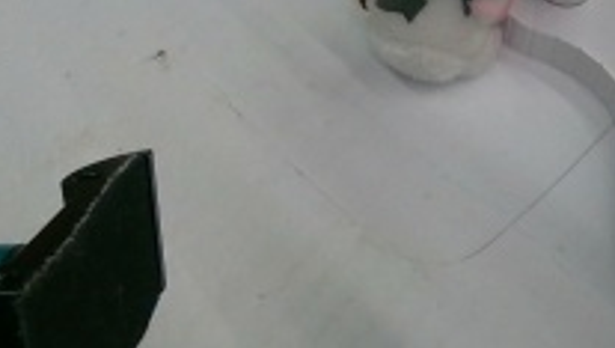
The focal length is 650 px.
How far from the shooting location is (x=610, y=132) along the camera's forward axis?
0.781 feet

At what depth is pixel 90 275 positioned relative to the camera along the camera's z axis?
0.266 feet

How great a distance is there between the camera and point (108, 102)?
28.4 cm

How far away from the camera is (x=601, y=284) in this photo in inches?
8.23

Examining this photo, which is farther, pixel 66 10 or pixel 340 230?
pixel 66 10

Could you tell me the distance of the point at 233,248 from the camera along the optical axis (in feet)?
0.78

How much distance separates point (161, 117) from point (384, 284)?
12.0cm

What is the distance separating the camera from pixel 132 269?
0.09 meters

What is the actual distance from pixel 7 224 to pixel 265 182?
10.4 centimetres

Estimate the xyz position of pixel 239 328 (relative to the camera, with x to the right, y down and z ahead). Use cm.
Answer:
(-2.3, 5.2, 22.0)

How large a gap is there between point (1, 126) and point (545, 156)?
0.750ft

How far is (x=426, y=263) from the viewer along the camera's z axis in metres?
0.22

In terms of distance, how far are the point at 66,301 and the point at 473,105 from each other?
8.10 inches

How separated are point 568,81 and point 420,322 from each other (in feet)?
0.38

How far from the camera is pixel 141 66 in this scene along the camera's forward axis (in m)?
0.29

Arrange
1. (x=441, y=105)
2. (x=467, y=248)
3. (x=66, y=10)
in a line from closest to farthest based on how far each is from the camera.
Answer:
(x=467, y=248) → (x=441, y=105) → (x=66, y=10)

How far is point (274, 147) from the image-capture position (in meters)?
0.26

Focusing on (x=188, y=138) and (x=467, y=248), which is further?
(x=188, y=138)

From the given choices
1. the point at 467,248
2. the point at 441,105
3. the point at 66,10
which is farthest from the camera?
the point at 66,10

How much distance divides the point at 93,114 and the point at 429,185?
0.15 meters

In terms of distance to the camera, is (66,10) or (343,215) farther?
(66,10)

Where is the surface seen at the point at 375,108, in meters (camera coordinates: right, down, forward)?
(0.028, -0.026, 0.260)

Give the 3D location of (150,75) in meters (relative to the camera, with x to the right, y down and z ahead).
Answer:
(-0.070, -0.044, 0.289)
